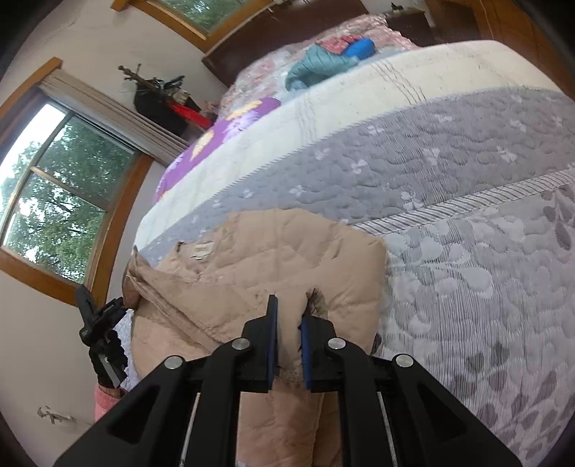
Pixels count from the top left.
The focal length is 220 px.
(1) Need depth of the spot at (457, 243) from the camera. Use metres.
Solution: 0.149 metres
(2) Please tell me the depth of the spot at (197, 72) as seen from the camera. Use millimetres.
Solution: 1845 millimetres
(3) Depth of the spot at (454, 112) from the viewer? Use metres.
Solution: 0.172 metres
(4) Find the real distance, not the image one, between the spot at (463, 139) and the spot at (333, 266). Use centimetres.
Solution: 20.1 centimetres
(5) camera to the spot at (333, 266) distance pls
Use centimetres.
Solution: 17.6 centimetres
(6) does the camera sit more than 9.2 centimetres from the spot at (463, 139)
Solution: Yes
